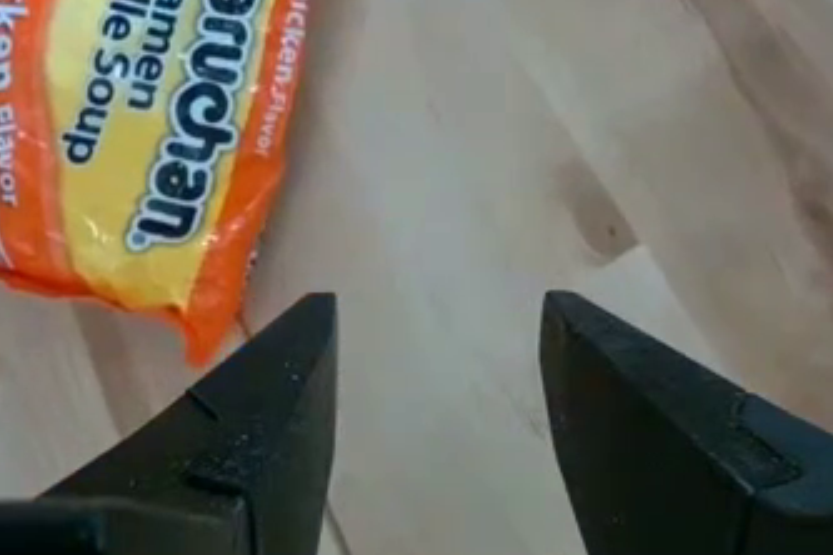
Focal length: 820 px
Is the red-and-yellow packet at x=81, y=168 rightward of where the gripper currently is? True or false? False
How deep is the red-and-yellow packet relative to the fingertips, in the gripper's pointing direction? About 0.077 meters
